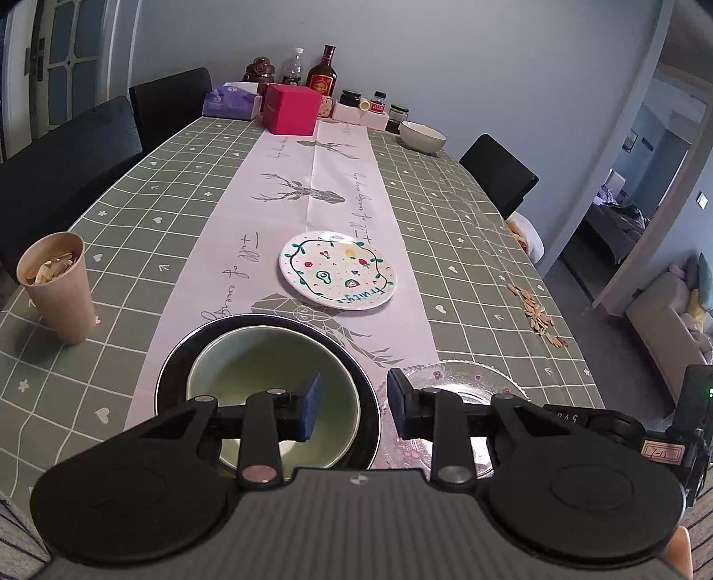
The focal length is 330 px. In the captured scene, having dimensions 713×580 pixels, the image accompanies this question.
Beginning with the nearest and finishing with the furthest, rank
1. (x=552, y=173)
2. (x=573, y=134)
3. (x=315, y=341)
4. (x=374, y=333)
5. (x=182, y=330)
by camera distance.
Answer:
(x=315, y=341)
(x=182, y=330)
(x=374, y=333)
(x=573, y=134)
(x=552, y=173)

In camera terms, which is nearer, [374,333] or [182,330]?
[182,330]

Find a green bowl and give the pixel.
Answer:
(268, 384)

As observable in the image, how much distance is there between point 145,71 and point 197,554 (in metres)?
1.42

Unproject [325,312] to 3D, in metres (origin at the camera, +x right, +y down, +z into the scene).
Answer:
(-0.033, 0.017, 0.360)

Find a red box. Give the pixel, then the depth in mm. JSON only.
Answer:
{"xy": [292, 109], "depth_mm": 721}

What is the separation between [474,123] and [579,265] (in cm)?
224.5

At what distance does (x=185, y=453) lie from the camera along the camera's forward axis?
6.1cm

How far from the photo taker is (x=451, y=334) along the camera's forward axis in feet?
1.28

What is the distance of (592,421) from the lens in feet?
0.53

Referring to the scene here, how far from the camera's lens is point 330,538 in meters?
0.04

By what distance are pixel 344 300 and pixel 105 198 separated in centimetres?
41.2

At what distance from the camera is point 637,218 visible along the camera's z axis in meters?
2.79

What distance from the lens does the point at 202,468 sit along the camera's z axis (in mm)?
57

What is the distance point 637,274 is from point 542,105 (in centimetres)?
158.8

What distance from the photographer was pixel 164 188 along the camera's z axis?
17.97 inches

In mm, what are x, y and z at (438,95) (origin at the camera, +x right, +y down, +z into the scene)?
(299, -733, 1025)

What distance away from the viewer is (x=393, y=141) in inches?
37.49

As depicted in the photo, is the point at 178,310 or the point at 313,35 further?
the point at 313,35

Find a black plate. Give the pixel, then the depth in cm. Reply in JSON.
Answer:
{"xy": [268, 321], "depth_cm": 21.0}

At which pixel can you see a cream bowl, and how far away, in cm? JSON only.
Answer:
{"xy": [422, 136], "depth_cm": 87.3}

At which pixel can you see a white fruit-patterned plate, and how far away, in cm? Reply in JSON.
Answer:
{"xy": [338, 275], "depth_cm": 40.3}
